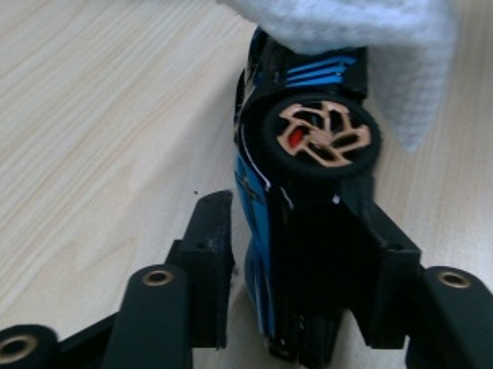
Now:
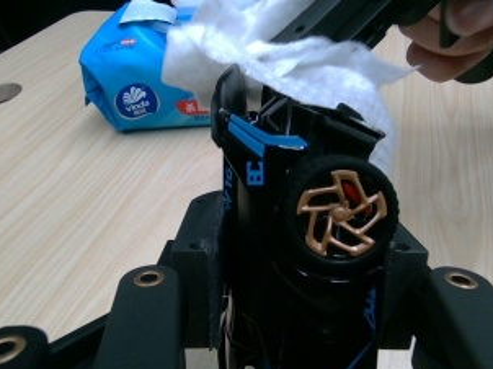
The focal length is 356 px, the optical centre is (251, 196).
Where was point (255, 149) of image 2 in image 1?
moved
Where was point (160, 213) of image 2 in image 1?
[199, 73]
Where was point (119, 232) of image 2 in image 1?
[146, 94]
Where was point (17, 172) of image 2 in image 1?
[22, 30]
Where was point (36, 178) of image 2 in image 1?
[45, 37]
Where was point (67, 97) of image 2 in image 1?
out of view
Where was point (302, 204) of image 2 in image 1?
moved
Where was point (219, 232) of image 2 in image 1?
on the gripper
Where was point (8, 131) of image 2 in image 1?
out of view
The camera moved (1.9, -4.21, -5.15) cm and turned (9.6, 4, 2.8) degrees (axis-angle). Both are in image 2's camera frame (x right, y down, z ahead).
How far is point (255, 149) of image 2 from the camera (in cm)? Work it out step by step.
In image 1: it moved, so can't triangulate
Depth ≈ 7.3 cm
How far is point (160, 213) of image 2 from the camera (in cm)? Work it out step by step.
In image 1: (199, 73)
Lens distortion: small
With the camera's turn undone = (199, 73) rotated by (-9.6, -4, -2.8) degrees = (172, 139)
Disparity in y = 139 - 213 = -74 px
Pixels from centre = 139 - 196 = -57 px
Depth = (focal length × move down - pixels from centre × move ahead) / disparity = (356 × (-4.21) - (-57) × (-5.15)) / (-74) = (-1498.76 - 293.55) / (-74) = -1792.31 / (-74) = 24.2 cm
